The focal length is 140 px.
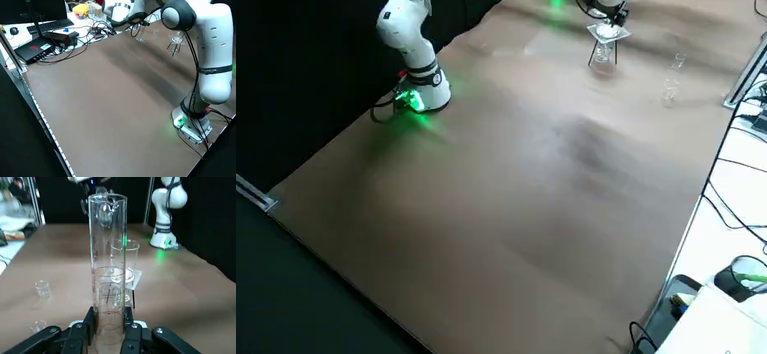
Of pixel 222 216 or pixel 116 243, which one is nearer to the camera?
pixel 116 243

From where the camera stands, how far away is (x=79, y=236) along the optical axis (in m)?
1.208

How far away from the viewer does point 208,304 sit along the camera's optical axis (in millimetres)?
599

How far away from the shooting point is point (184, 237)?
44.29 inches

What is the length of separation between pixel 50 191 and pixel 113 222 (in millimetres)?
1526

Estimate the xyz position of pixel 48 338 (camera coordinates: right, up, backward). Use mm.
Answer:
(-47, -47, -94)

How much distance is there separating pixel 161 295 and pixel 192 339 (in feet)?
0.691

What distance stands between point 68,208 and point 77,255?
777 millimetres

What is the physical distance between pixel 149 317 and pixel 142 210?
1371 millimetres

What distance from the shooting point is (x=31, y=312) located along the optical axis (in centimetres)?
51.2

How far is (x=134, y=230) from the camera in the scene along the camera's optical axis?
1446 mm

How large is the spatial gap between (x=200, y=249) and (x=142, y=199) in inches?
34.62

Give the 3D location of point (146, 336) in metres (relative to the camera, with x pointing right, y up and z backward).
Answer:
(0.020, -0.050, -0.103)

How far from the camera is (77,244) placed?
1073 millimetres

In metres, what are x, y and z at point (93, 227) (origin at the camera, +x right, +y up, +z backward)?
(-0.020, 0.031, -0.112)

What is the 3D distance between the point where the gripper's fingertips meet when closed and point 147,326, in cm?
38.7

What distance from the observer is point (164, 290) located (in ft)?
2.175

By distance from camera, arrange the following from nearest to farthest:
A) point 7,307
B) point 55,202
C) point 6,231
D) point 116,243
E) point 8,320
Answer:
point 116,243 → point 8,320 → point 7,307 → point 6,231 → point 55,202

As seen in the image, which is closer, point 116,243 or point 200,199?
point 116,243

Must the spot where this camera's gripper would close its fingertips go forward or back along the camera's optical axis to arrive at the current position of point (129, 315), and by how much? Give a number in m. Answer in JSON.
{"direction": "back", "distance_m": 0.027}

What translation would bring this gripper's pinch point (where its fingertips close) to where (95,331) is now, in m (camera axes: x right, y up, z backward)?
(-0.014, -0.011, 0.019)

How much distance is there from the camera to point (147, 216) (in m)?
1.633

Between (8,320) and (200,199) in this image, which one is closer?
(8,320)

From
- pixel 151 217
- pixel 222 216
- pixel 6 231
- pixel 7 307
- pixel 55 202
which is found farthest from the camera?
pixel 151 217

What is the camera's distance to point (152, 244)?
1.123 metres

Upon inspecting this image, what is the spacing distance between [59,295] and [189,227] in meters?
0.998

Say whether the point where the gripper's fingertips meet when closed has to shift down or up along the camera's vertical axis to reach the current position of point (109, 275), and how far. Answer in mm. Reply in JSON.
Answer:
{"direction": "up", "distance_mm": 44}
